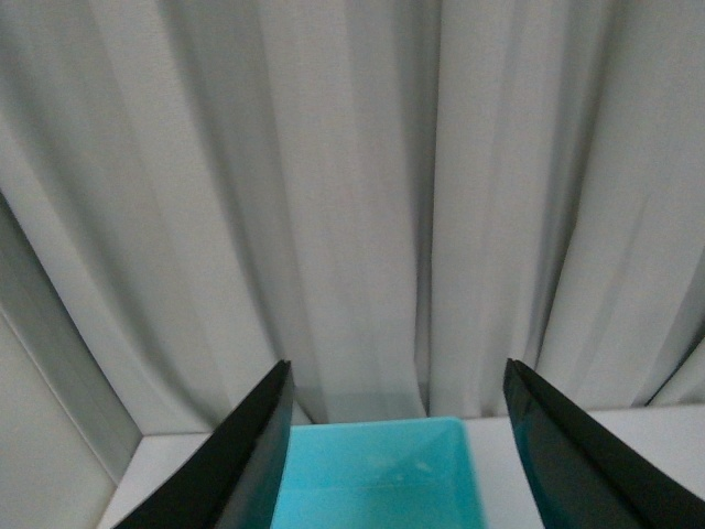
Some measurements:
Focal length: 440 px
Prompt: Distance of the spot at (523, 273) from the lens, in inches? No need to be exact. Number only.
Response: 16

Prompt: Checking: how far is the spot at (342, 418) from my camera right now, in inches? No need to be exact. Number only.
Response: 21

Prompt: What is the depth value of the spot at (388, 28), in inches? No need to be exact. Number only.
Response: 11

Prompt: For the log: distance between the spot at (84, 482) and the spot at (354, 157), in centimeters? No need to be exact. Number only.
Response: 46

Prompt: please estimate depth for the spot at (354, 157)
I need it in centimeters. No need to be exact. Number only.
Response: 33

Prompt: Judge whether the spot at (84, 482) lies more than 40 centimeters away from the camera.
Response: yes

